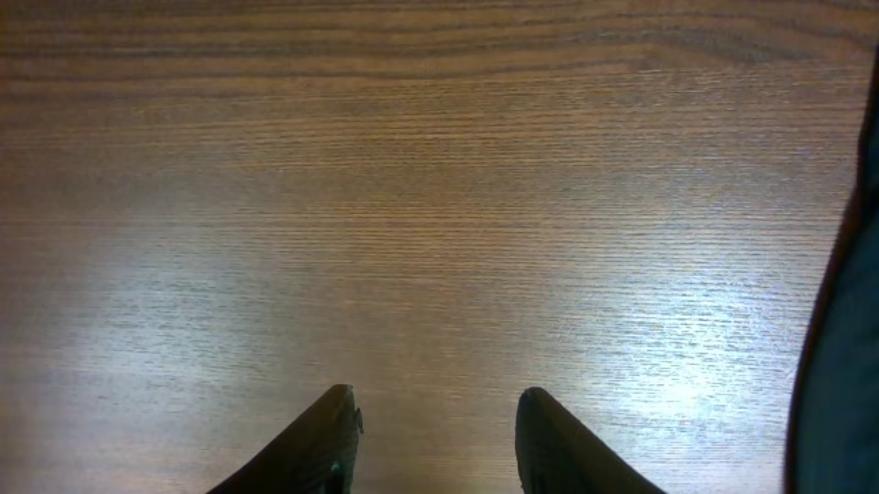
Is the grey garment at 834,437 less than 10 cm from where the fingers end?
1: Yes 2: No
2: No
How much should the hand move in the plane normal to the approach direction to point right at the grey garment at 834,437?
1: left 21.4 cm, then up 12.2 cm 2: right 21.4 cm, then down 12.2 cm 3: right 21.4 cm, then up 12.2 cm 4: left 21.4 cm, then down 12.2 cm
2: right 21.4 cm, then down 12.2 cm
